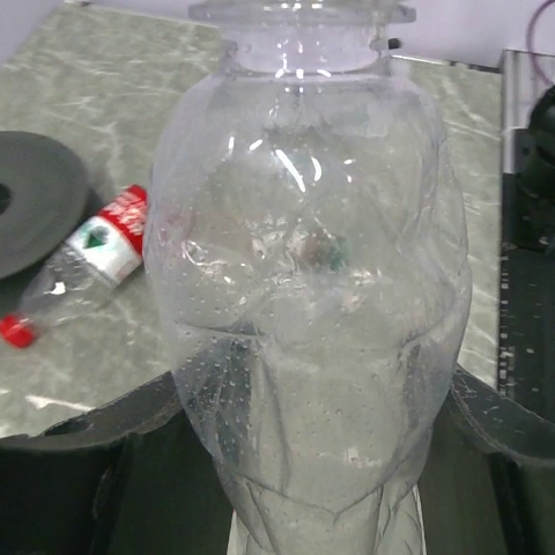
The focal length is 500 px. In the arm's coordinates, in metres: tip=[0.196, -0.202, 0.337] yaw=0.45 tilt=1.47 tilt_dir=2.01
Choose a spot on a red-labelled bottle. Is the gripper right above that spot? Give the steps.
Red-labelled bottle: at (94, 260)
Going straight down, the gripper lands at: (328, 512)
Gap right in the picture ≈ -0.234 m
Gap up in the picture ≈ 0.211 m
Picture right, in the arm's axes = (cos(yaw), sin(yaw)) = (cos(0.45), sin(0.45)) = (0.900, 0.435)
Picture up, in the arm's axes = (-sin(yaw), cos(yaw)) = (-0.435, 0.900)
Move = gap right · picture right + gap up · picture up = -0.234 · (0.900, 0.435) + 0.211 · (-0.435, 0.900) = (-0.302, 0.088) m
New position = tip + move = (0.196, -0.202) + (-0.302, 0.088) = (-0.106, -0.114) m
Distance to move = √((-0.302)² + 0.088²) = 0.315 m
Lined up (within 0.02 m)? 0.315 ≥ 0.02, so no
